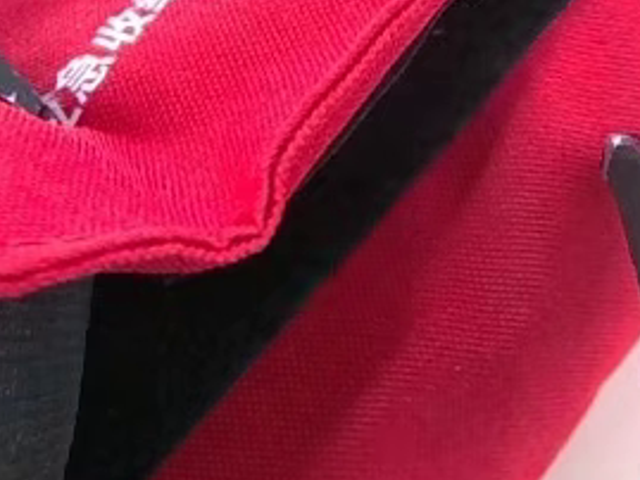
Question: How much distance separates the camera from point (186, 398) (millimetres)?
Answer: 100 millimetres or so.

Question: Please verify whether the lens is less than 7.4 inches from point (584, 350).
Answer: Yep.

